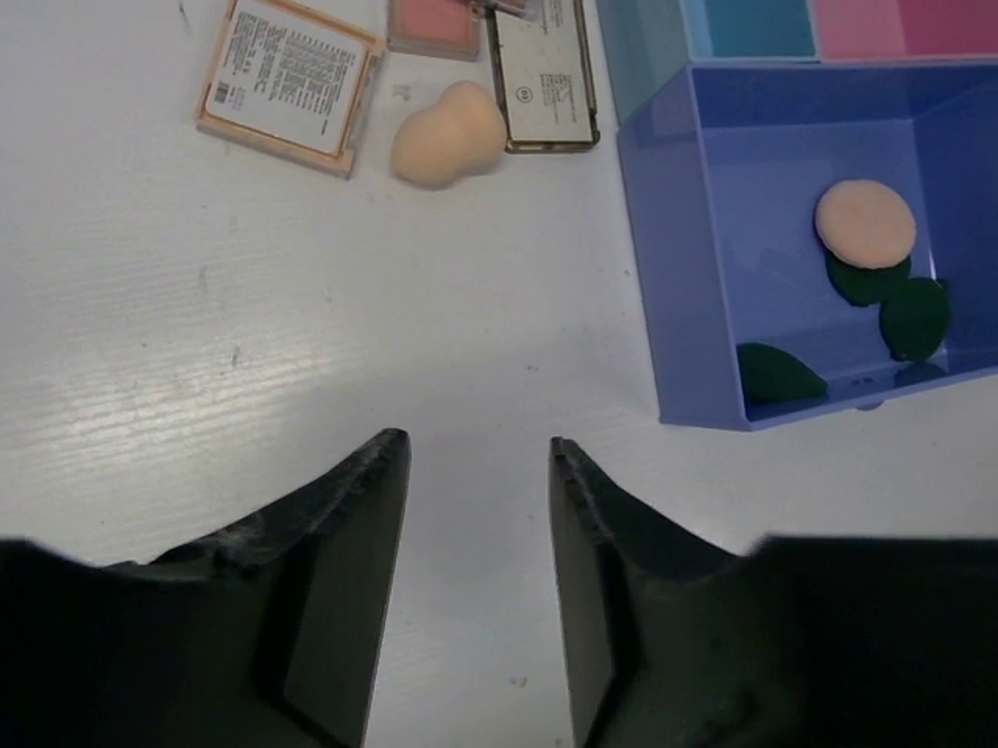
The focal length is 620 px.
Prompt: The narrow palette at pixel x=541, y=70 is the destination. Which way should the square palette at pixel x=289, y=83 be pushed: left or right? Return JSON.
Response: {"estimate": "right"}

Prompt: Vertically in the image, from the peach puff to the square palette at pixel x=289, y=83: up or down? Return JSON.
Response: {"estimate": "up"}

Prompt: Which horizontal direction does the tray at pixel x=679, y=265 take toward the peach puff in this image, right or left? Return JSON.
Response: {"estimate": "right"}

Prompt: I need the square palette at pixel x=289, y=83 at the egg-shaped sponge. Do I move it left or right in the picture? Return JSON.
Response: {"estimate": "right"}

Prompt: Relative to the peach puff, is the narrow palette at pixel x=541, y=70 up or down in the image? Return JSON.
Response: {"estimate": "up"}

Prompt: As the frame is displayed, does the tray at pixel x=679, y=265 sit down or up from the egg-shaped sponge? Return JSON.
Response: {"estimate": "down"}

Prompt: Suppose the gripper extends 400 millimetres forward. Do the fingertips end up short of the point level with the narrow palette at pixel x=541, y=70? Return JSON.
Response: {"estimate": false}

